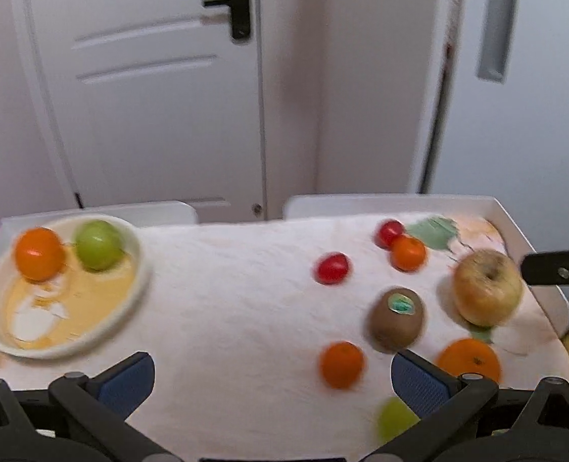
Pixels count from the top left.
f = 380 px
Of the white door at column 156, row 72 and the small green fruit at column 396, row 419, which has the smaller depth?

the small green fruit

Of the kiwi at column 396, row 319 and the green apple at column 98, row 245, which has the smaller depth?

the kiwi

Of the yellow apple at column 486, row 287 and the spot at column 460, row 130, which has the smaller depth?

the yellow apple at column 486, row 287

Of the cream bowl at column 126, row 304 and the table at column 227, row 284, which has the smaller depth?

the cream bowl

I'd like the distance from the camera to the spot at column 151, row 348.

30.7 cm

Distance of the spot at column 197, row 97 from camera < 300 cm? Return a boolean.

true

